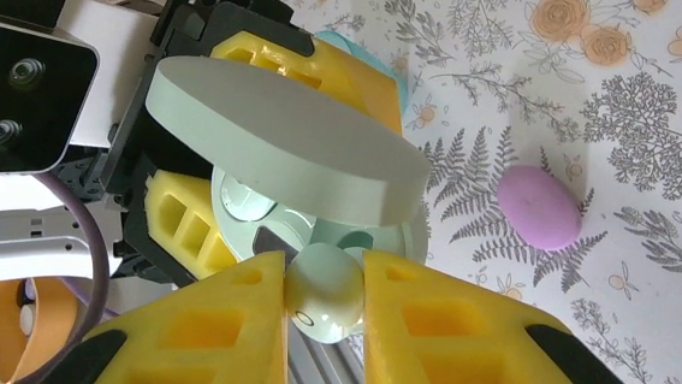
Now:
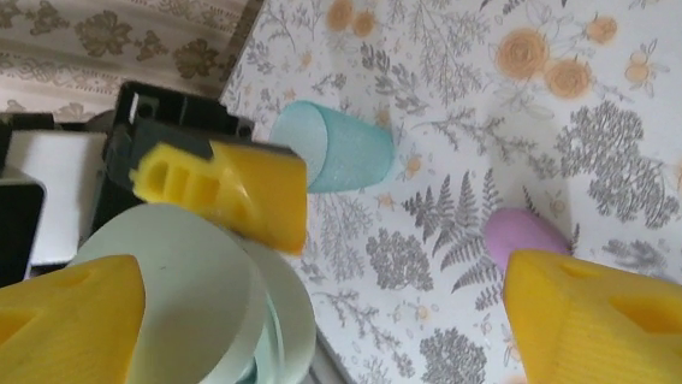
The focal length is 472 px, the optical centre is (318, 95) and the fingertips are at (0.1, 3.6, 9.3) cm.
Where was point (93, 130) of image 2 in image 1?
[142, 11]
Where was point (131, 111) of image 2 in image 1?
out of view
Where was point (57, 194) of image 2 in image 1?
[102, 71]
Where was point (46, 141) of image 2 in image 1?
[96, 10]
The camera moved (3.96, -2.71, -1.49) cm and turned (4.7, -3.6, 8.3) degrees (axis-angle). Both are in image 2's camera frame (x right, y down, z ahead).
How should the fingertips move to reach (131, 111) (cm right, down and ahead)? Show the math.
Match in image 1: out of view, so can't triangulate
Estimated depth ≈ 18.6 cm
Right of the camera = (x - centre x) · depth / focal length = (131 - 318) · 18.6 / 472 = -7.4 cm
Down from the camera = (y - centre y) · depth / focal length = (111 - 95) · 18.6 / 472 = 0.6 cm
Offset = (right, down, depth) - fingertips = (-7.4, 0.6, 18.6) - (0.1, 3.6, 9.3) = (-7.5, -3.0, 9.3) cm
Between the fingers? no
